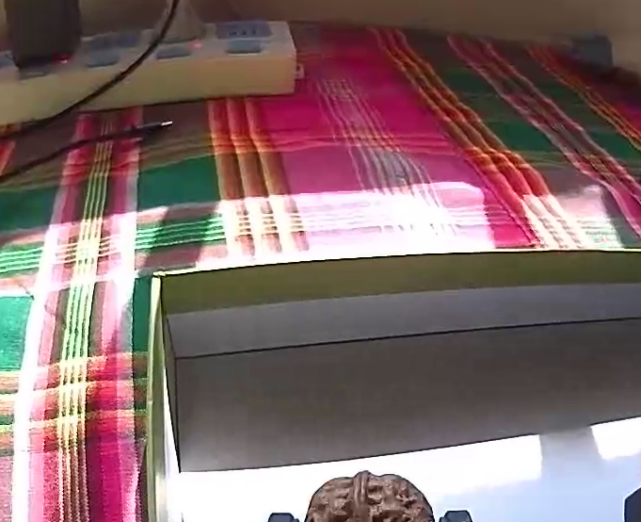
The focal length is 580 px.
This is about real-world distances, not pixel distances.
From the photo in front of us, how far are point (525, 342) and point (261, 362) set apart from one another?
0.09 meters

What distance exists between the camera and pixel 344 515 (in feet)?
0.35

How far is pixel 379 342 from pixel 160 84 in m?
0.21

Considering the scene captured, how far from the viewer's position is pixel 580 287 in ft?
0.61

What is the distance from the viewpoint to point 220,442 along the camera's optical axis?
6.01 inches

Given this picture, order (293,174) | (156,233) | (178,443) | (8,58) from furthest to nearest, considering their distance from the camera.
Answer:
(8,58), (293,174), (156,233), (178,443)

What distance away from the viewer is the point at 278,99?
32.8 centimetres

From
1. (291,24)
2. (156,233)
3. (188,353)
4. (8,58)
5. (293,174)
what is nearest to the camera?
(188,353)

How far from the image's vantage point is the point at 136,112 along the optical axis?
1.022 feet

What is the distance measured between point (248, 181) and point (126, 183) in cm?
5.6

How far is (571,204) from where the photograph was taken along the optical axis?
0.880 feet

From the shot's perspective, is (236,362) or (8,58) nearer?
(236,362)

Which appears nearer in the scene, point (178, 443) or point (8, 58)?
point (178, 443)

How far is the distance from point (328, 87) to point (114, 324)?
0.717 feet

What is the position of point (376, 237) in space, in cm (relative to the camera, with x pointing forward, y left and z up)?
(23.0, -2.2, 0.9)

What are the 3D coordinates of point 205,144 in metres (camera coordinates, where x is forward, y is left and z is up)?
(0.279, 0.056, 0.058)

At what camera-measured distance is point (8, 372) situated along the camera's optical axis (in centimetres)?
16.9

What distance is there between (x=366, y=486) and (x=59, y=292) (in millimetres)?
141

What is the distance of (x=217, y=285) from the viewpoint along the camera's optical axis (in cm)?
16.0

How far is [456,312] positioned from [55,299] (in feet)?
0.46

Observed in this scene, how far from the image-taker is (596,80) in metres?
0.44

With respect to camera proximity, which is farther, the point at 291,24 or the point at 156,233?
the point at 291,24

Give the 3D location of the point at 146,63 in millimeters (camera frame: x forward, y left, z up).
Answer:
(310, 99, 116)
